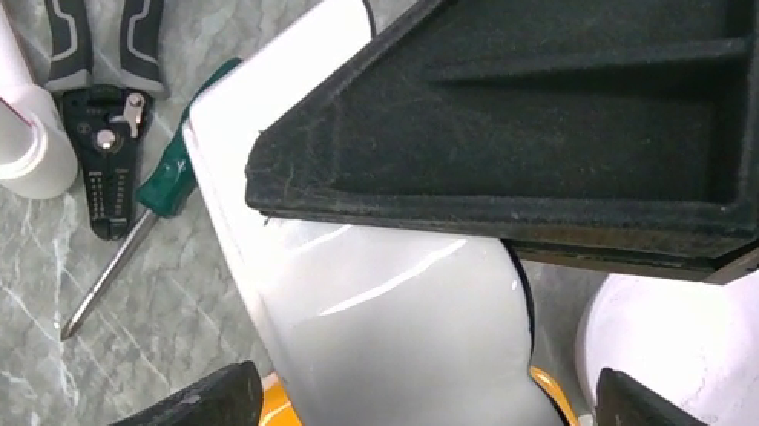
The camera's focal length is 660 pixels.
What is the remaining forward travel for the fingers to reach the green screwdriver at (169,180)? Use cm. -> 16.4 centimeters
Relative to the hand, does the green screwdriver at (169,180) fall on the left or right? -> left
